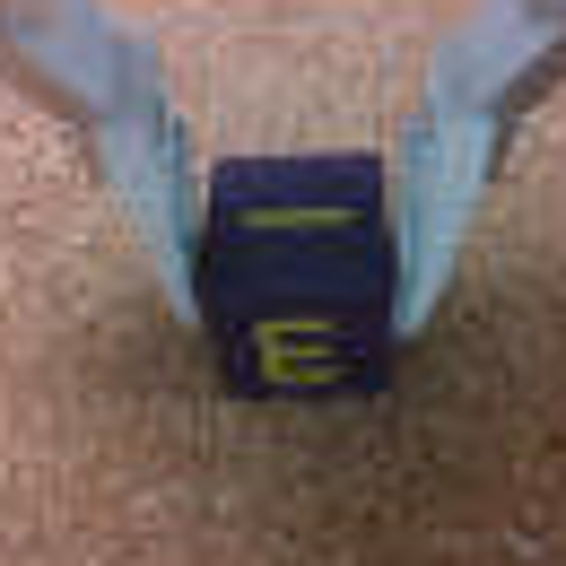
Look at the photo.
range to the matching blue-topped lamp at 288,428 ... No matching blue-topped lamp visible.
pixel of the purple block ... 300,291
